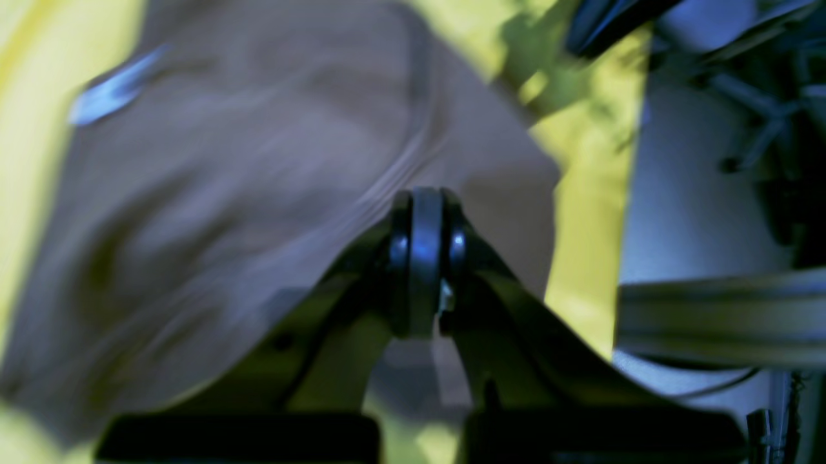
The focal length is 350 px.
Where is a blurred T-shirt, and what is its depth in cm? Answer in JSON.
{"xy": [245, 194], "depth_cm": 18.6}
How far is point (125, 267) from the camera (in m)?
0.16
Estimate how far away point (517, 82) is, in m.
0.26
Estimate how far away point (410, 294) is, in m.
0.10
